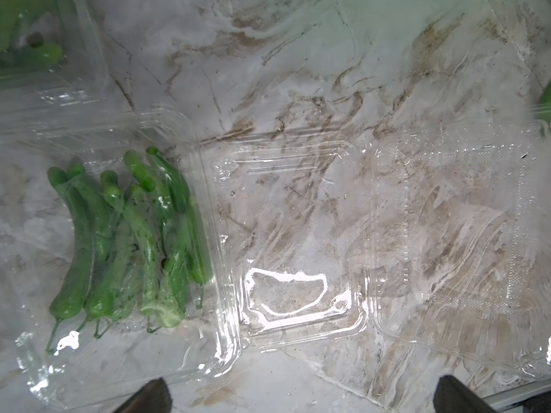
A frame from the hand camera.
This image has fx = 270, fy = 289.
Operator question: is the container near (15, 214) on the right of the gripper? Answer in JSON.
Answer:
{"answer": false}
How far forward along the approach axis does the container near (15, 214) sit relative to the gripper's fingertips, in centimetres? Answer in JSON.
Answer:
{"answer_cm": 12.9}
